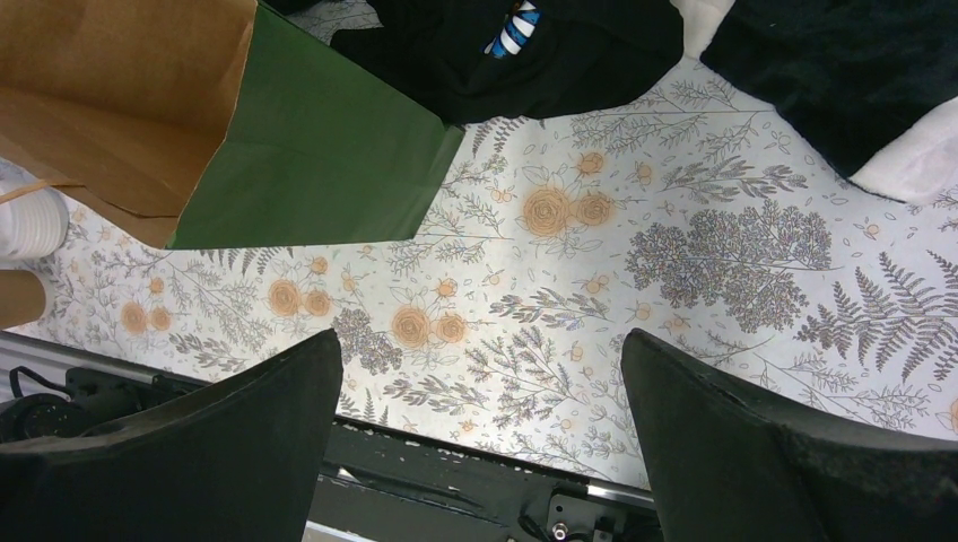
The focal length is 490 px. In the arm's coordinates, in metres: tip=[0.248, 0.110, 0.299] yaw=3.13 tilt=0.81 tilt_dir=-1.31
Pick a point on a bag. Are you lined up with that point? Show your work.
Bag: at (188, 113)
Going straight down, the gripper lands at: (577, 265)
Error right in the image ≈ -0.320 m
Error up in the image ≈ 0.132 m
Image right, in the arm's axes = (cos(yaw), sin(yaw)) = (cos(3.13), sin(3.13)) = (-1.000, 0.012)
Image up, in the arm's axes = (-sin(yaw), cos(yaw)) = (-0.012, -1.000)
Move = error right * image right + error up * image up = -0.320 * (-1.000, 0.012) + 0.132 * (-0.012, -1.000) = (0.318, -0.136) m
Target = tip + move = (0.248, 0.110) + (0.318, -0.136) = (0.566, -0.026) m
Length of the move = sqrt(0.318^2 + (-0.136)^2) = 0.346 m
Lined up (within 0.02 m)? 0.346 >= 0.02, so no
